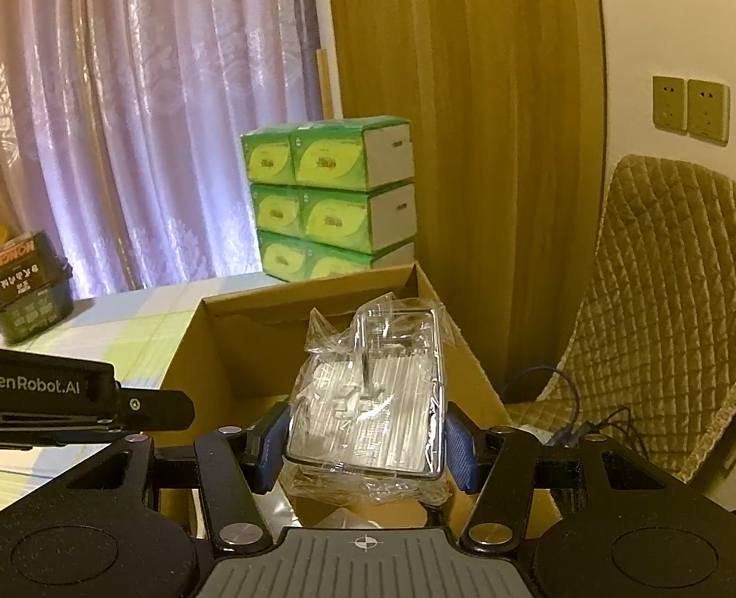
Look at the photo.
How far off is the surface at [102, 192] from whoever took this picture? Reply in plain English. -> In this image, the depth of the surface at [102, 192] is roughly 1355 millimetres.
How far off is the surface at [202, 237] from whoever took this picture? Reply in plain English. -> In this image, the depth of the surface at [202, 237] is roughly 1582 millimetres.
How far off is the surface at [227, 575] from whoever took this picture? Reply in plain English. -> In this image, the depth of the surface at [227, 575] is roughly 46 millimetres.
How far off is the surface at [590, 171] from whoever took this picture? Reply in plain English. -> In this image, the depth of the surface at [590, 171] is roughly 731 millimetres.
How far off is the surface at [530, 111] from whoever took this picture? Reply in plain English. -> In this image, the depth of the surface at [530, 111] is roughly 668 millimetres.
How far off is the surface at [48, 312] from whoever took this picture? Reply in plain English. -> In this image, the depth of the surface at [48, 312] is roughly 634 millimetres.
